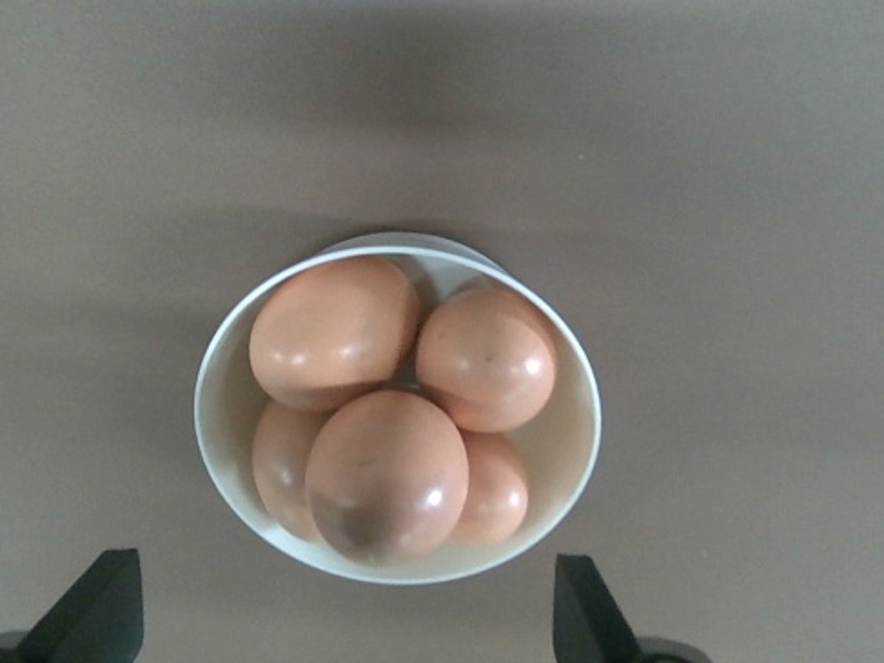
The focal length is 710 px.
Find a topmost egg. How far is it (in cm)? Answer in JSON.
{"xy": [334, 329], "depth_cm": 19.2}
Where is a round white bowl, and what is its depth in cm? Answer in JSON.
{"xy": [556, 444], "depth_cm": 21.9}
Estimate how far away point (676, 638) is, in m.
0.304
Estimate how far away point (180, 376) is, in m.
0.256
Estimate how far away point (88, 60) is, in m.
0.209
